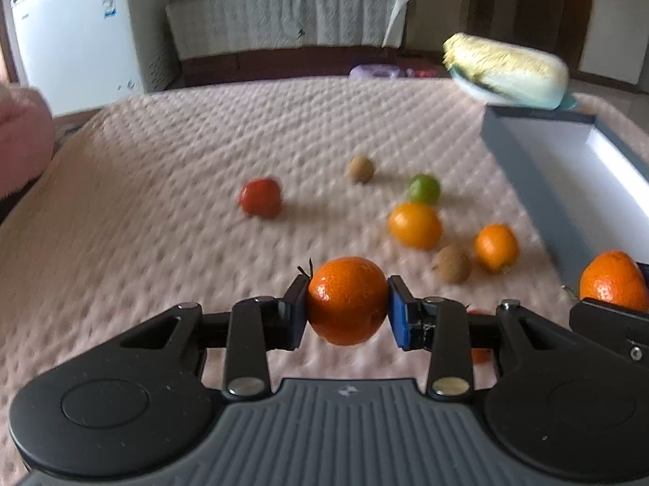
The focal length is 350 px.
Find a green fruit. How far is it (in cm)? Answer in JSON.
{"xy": [423, 188], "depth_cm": 27.5}
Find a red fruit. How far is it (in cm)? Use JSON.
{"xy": [260, 197], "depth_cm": 25.8}
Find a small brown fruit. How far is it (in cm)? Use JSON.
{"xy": [361, 170], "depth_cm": 30.1}
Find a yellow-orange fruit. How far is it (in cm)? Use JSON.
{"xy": [415, 225], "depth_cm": 23.7}
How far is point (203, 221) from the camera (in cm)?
26.8
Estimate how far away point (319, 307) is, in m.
0.130
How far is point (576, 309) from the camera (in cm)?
11.7
